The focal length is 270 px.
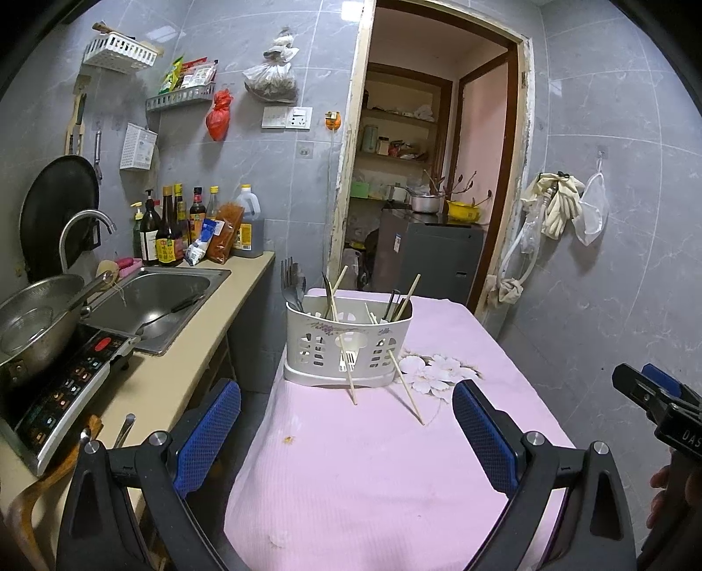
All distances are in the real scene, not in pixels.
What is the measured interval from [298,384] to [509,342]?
1.086 meters

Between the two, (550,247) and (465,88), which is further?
(465,88)

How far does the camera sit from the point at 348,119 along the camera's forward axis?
78.1 cm

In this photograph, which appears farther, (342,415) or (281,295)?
(281,295)

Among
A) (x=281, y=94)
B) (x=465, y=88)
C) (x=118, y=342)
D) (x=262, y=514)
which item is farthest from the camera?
(x=465, y=88)

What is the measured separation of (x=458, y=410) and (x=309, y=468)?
254 mm

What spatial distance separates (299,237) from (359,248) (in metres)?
1.181

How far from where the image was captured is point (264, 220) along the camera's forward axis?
928 mm

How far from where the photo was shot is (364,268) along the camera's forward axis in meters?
2.067

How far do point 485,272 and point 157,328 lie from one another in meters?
1.293

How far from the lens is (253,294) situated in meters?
1.052

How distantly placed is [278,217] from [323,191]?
0.189 metres

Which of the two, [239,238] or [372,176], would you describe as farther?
[372,176]

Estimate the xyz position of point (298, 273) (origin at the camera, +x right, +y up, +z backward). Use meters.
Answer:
(-0.068, 0.046, -0.372)

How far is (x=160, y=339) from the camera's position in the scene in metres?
0.434

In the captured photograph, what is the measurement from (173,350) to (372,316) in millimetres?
366

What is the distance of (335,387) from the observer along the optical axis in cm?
42.2

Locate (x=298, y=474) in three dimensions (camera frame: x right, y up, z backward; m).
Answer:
(-0.058, -0.199, -0.272)

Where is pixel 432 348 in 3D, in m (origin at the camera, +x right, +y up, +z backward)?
(0.183, -0.089, -0.555)

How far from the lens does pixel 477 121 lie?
137.5 centimetres

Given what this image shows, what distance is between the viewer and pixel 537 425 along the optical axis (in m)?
0.350

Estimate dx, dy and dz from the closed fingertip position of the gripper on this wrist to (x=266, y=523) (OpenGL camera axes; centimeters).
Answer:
(-8.4, -19.2, -7.5)

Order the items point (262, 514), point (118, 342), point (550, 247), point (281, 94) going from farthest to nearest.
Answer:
point (550, 247) > point (281, 94) > point (118, 342) > point (262, 514)

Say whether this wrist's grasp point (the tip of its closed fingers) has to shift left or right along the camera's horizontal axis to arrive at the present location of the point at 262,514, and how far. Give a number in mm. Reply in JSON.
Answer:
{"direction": "left", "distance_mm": 90}

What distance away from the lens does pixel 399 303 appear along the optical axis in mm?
420

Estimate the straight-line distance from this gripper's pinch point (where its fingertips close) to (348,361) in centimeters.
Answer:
27.0

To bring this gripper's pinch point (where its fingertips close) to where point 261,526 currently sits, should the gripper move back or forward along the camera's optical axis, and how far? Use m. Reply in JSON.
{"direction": "forward", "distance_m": 0.071}
